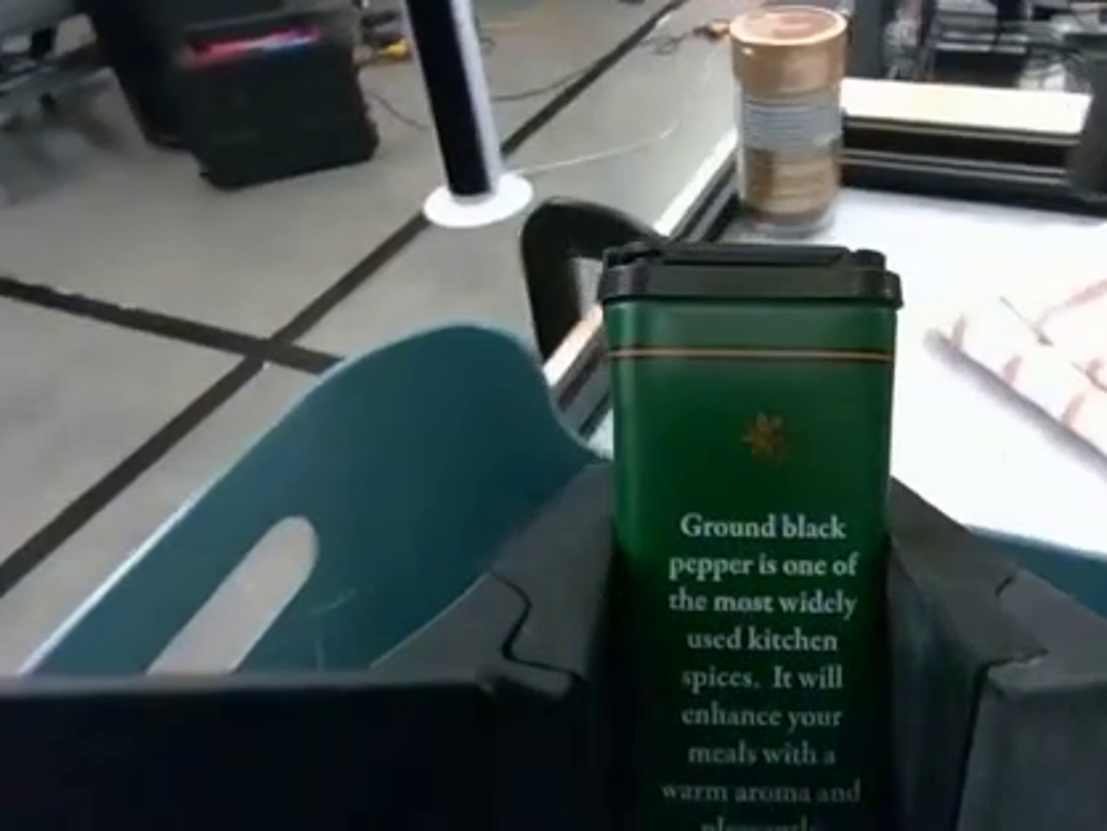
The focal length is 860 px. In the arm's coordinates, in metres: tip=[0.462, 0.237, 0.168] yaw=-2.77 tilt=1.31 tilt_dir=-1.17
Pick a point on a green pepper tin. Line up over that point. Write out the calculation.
Green pepper tin: at (749, 527)
Spot straight below the gripper: (730, 510)
Gap right in the image ~ 0.001 m
Gap up in the image ~ -0.020 m
Image right, in the arm's axes = (cos(yaw), sin(yaw)) = (cos(-2.77), sin(-2.77)) = (-0.932, -0.363)
Image up, in the arm's axes = (-sin(yaw), cos(yaw)) = (0.363, -0.932)
Move = gap right * image right + gap up * image up = 0.001 * (-0.932, -0.363) + (-0.020) * (0.363, -0.932) = (-0.008, 0.018) m
Goal = tip + move = (0.462, 0.237) + (-0.008, 0.018) = (0.454, 0.255) m
Distance to move = sqrt((-0.008)**2 + 0.018**2) = 0.01970 m
Lined up before moving (within 0.02 m)? 0.01970 < 0.02, so yes
